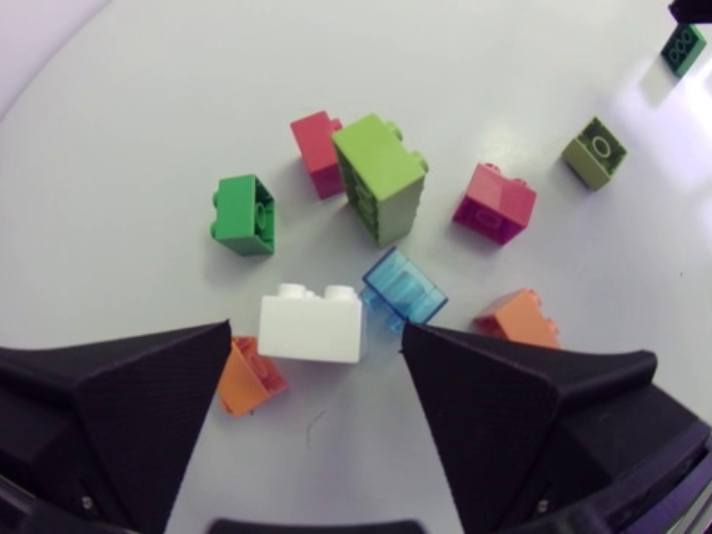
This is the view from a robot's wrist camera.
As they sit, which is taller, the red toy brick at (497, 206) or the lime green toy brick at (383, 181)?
the lime green toy brick

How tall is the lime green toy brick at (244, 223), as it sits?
3.1cm

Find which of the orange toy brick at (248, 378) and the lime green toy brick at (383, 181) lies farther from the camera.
the orange toy brick

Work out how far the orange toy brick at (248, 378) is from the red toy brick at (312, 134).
11.3cm

